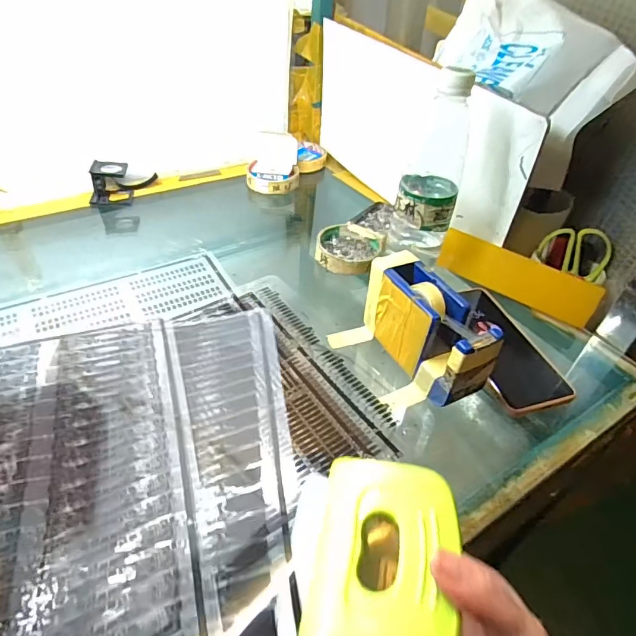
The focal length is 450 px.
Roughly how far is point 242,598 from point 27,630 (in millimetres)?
129

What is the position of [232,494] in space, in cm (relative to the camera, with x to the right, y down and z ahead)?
(-5.7, 11.8, 29.7)

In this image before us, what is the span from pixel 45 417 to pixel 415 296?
32.9 cm

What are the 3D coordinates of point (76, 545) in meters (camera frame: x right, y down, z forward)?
(-0.158, 0.149, 0.292)

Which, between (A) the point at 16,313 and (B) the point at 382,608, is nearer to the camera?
(B) the point at 382,608

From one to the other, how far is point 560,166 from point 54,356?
1.875 ft

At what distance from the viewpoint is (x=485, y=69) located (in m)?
0.524

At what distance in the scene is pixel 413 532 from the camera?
0.749 ft

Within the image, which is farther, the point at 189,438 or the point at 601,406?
the point at 601,406

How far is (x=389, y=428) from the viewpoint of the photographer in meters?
0.384

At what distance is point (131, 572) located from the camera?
27.0cm

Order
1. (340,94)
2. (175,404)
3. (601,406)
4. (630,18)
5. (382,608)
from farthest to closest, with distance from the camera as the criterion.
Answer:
(340,94) → (630,18) → (601,406) → (175,404) → (382,608)

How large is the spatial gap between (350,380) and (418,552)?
212mm

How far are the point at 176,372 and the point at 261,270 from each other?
0.500m

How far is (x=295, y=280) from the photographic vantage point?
94.7cm

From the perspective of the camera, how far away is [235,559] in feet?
0.846

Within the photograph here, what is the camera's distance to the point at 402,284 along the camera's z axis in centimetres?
40.5

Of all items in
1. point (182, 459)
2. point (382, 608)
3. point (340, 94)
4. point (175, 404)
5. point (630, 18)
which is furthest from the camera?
point (340, 94)

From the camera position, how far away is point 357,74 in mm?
701

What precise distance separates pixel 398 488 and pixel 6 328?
416 millimetres

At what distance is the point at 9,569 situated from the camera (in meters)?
0.283

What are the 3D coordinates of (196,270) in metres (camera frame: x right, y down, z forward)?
(-0.146, -0.058, 0.538)

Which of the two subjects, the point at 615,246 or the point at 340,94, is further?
the point at 340,94
